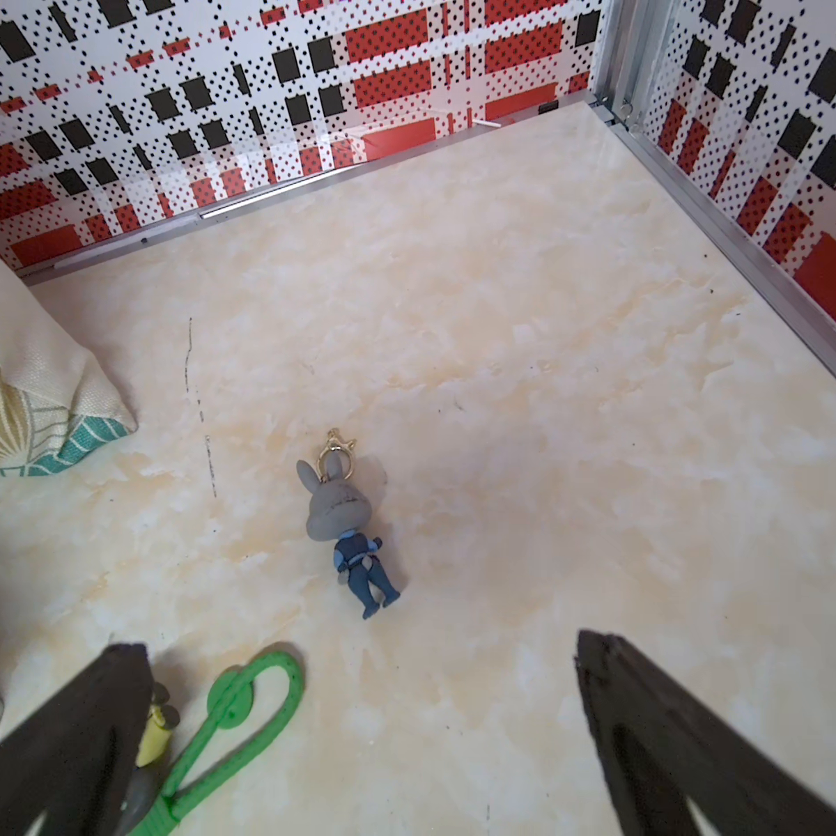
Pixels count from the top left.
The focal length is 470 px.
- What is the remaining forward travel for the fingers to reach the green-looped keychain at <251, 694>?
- ~8.3cm
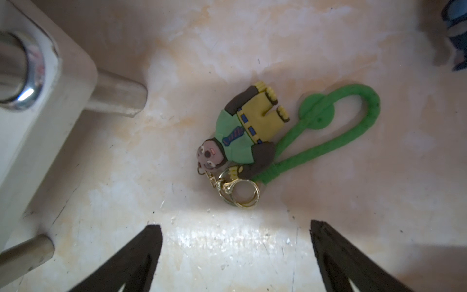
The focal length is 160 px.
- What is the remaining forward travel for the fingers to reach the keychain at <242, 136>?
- ~2.9cm
